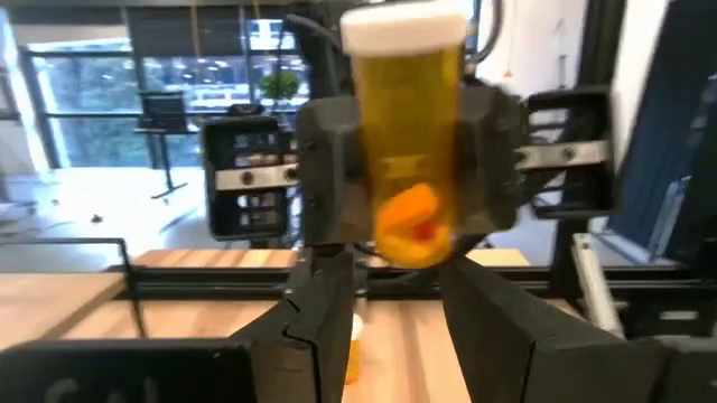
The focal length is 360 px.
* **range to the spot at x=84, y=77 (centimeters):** 412.5
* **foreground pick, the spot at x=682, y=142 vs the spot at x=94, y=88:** spot at x=682, y=142
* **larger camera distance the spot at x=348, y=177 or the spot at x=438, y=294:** spot at x=438, y=294
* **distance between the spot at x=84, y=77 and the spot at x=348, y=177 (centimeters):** 533.7
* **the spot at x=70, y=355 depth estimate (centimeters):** 3.6
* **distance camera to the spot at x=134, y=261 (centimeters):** 68.1
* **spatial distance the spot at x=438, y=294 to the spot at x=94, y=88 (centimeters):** 504.7
